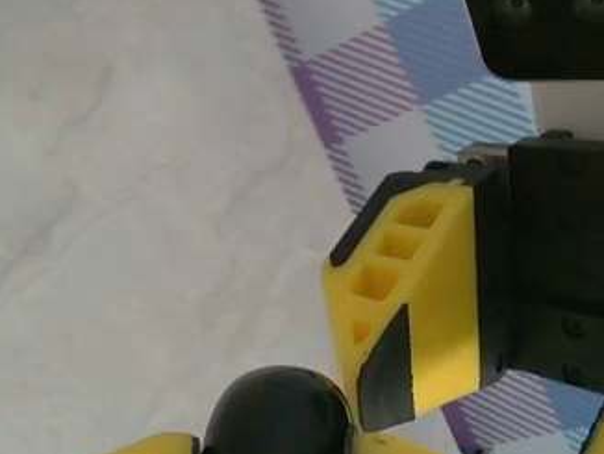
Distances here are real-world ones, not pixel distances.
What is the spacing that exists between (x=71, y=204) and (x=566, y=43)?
0.286 meters

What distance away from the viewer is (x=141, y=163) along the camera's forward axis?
1.458 ft

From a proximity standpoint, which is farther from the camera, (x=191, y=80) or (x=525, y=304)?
(x=191, y=80)

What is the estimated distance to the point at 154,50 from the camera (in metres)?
0.494

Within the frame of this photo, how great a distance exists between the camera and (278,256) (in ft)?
1.786

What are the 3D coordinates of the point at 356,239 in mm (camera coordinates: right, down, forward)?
(13, 3, 181)

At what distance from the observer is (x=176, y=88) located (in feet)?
1.648

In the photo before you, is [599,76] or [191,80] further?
[191,80]

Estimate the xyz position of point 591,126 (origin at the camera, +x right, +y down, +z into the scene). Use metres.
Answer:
(0.077, -0.027, 0.197)

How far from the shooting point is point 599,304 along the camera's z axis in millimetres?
196

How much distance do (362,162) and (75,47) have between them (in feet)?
1.229

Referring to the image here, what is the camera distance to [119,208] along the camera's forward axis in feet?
1.364

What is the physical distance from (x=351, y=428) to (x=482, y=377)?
0.389 ft

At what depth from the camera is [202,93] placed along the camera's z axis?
528 mm

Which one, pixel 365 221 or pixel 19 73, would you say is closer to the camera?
pixel 365 221

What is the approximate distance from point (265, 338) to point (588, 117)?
33.4 centimetres

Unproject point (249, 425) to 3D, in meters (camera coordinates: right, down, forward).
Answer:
(-0.006, 0.024, 0.089)

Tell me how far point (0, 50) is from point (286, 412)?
1.140 ft

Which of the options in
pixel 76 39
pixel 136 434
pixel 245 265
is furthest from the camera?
pixel 245 265

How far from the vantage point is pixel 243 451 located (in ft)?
0.282

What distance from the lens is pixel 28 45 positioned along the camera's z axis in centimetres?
39.5

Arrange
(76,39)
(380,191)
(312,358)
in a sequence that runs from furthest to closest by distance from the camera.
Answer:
(312,358)
(76,39)
(380,191)

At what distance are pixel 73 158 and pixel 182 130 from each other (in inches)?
4.32
